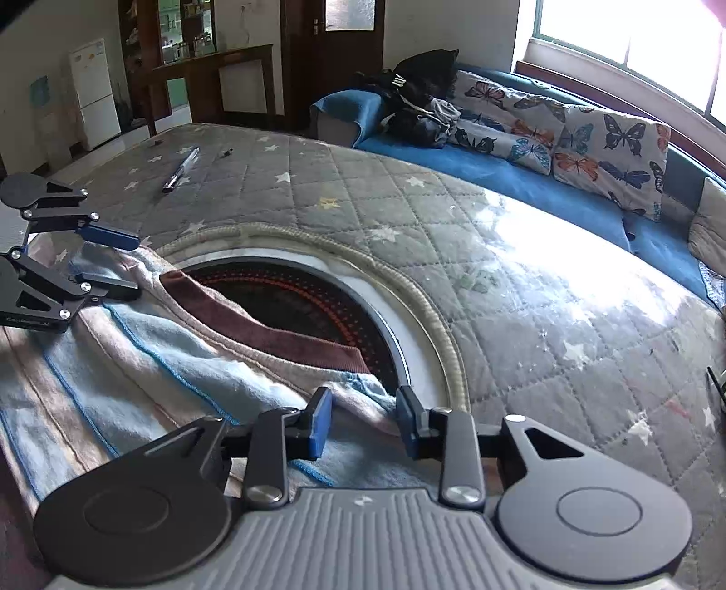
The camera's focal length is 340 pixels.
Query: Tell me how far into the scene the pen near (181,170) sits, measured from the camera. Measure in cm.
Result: It's roughly 37.6 cm from the lens.
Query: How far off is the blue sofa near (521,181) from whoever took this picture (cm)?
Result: 112.6 cm.
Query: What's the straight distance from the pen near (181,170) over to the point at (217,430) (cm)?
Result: Approximately 42.5 cm.
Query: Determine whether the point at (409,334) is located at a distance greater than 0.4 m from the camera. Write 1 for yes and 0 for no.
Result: 0
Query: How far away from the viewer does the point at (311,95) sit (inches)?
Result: Approximately 87.0 in.
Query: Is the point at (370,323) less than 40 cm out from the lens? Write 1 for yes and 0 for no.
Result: 1
